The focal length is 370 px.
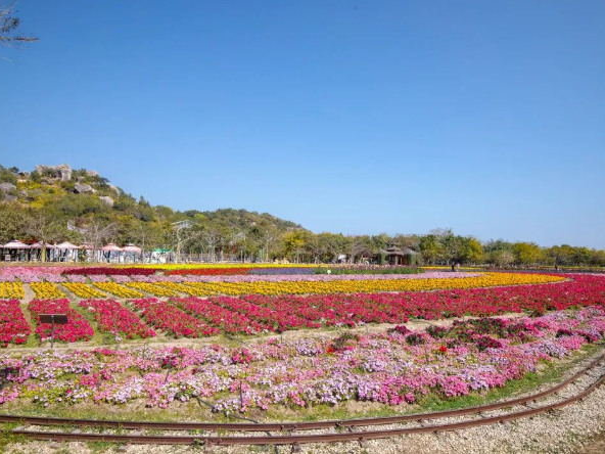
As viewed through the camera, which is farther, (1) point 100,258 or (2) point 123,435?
(1) point 100,258

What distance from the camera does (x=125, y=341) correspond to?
44.8 ft

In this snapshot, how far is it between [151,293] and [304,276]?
16844 millimetres

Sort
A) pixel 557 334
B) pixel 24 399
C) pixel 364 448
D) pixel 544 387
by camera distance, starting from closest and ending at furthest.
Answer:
pixel 364 448 < pixel 24 399 < pixel 544 387 < pixel 557 334

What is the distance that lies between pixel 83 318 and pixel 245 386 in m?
9.84

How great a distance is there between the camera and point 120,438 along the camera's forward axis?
22.6ft

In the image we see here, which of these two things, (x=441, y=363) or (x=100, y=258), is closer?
(x=441, y=363)

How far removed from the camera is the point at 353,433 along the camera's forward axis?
7.15 meters

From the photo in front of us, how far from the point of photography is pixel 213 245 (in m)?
75.6

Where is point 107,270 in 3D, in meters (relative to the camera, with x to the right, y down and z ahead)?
(-18.12, 4.07, 34.96)

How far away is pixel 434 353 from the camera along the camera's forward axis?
12757 millimetres

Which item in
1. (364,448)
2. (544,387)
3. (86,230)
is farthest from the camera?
(86,230)

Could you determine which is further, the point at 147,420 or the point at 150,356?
the point at 150,356

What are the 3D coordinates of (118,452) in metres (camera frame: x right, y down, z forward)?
(-3.21, 3.92, 6.53)

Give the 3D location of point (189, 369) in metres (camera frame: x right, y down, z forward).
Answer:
(-3.17, 4.01, 10.54)

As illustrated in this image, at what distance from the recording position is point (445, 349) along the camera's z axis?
1258 centimetres

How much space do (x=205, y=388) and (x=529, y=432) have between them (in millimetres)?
7188

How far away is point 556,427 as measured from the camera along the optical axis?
7.94 m

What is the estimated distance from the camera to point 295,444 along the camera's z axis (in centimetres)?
683

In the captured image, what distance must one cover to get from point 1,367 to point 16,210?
231 feet

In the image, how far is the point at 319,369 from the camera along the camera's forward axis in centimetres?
1056

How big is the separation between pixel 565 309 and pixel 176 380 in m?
24.4

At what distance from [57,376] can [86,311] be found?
952cm
